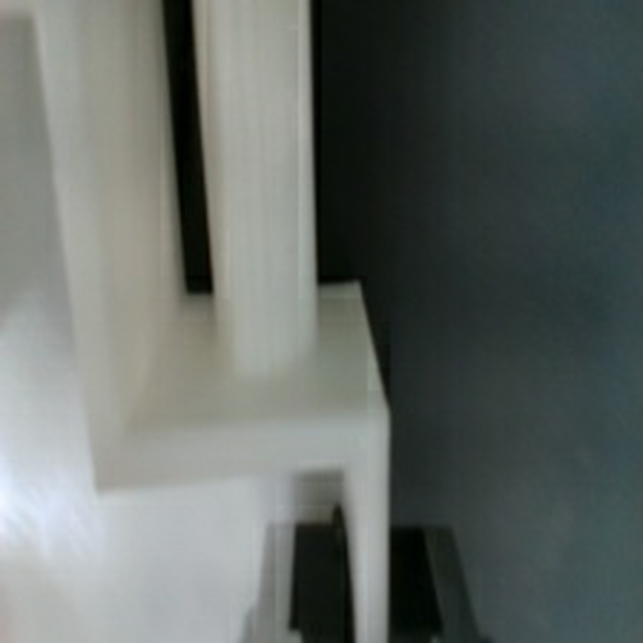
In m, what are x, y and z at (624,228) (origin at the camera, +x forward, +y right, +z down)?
(0.102, 0.067, -0.011)

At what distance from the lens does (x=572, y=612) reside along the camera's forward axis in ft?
0.399

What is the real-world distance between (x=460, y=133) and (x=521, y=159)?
0.54 inches

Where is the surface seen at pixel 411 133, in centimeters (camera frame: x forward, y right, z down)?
(9.7, 1.8, -2.2)

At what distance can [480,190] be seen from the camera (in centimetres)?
9.9

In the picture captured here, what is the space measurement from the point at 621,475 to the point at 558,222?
4.3 centimetres

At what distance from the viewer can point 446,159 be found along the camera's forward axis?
0.321 feet

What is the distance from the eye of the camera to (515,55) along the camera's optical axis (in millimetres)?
95

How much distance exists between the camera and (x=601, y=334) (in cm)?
10.7

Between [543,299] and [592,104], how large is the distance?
2.5 cm

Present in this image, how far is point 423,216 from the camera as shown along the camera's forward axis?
0.100 metres

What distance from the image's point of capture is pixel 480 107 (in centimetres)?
9.6

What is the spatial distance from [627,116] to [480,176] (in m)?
0.032

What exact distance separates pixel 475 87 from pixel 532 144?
0.59 inches

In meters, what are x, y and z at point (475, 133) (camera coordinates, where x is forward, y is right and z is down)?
(0.097, 0.032, -0.022)

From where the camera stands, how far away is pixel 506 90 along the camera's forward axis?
96mm

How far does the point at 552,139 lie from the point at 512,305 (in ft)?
0.072

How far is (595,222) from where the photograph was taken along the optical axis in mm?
102
